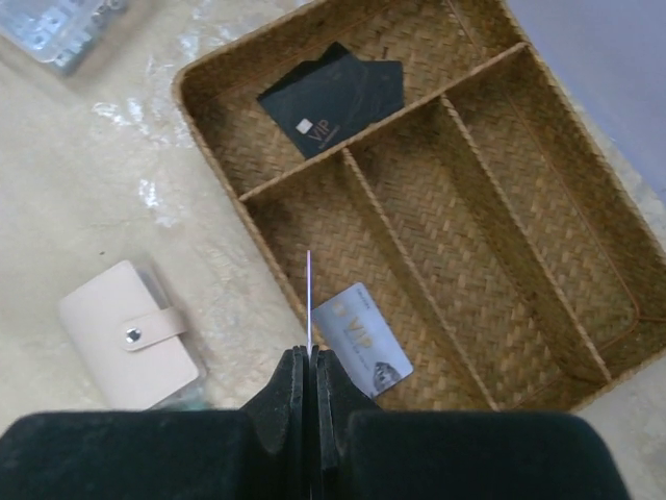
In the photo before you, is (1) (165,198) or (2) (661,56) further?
(2) (661,56)

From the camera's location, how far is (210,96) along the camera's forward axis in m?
0.362

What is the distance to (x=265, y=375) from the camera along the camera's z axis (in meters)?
0.364

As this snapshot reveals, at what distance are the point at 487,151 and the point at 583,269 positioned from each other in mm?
132

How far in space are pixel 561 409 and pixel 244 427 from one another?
0.363 metres

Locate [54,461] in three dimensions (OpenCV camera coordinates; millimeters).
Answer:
(-19, 15, 30)

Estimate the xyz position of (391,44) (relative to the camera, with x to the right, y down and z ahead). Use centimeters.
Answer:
(5.1, -17.9, 39.6)

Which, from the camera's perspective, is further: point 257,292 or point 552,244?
point 552,244

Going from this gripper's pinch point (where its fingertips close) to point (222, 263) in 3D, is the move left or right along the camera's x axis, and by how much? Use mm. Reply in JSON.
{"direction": "left", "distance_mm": 84}

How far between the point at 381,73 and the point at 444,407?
0.943 ft

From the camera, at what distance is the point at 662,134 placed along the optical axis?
40.1 centimetres

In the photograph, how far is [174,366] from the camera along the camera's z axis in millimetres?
333

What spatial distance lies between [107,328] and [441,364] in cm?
26.6

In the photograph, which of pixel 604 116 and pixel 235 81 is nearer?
pixel 235 81

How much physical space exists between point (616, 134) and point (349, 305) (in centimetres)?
27.7

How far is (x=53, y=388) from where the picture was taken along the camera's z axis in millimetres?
346

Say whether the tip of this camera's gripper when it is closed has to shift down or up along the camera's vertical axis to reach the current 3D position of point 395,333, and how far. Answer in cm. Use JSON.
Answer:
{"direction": "down", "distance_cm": 3.2}

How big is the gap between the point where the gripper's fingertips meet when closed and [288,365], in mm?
36

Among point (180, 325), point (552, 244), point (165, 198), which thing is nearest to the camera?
point (180, 325)

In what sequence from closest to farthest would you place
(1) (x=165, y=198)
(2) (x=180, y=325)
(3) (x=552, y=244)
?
(2) (x=180, y=325) < (1) (x=165, y=198) < (3) (x=552, y=244)

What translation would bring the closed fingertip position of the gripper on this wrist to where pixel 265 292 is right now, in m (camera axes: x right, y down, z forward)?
(-0.048, -0.003, 0.224)

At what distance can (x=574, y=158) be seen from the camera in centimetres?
37.3

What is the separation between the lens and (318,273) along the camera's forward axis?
37.3 cm

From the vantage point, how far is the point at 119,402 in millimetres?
328

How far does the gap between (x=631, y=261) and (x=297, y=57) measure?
1.064 feet

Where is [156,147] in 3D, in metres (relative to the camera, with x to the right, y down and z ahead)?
(-0.147, -0.085, 0.369)

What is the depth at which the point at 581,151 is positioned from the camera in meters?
0.362
